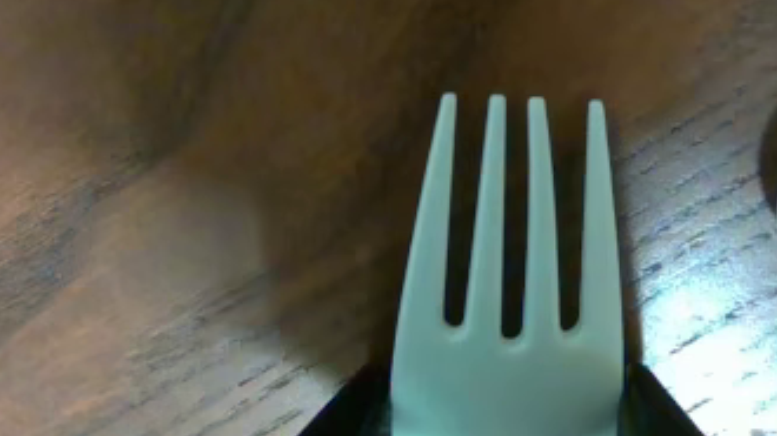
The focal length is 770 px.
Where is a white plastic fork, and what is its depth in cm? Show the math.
Pixel: (502, 401)
Opposite edges: (398, 329), (619, 339)
Span in pixels = sqrt((619 - 398)^2 + (339 - 329)^2) = 221 px
True span ≈ 2.4 cm
Depth = focal length * true span / span in pixels = 770 * 2.4 / 221 = 8.4 cm
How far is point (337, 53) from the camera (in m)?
0.08
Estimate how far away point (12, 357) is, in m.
0.10
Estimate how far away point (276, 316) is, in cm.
9.2
